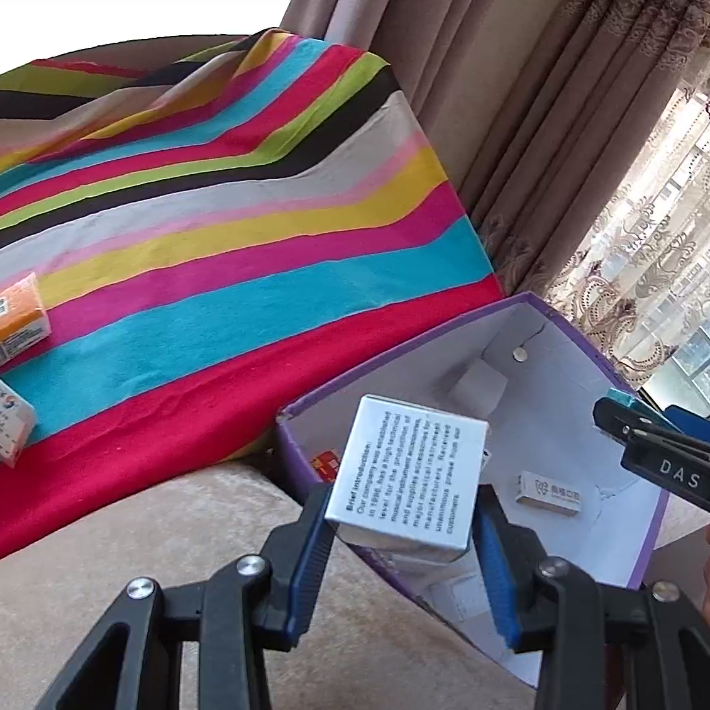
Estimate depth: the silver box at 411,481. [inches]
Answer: 4.1 inches
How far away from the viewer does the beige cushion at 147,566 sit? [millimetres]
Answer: 104 millimetres
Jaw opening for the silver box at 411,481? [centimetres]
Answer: 3.9 centimetres
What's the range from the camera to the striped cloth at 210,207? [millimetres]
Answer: 303 millimetres
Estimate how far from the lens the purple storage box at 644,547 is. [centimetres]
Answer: 25.2 centimetres
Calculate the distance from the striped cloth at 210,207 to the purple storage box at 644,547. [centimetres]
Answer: 48.6 centimetres
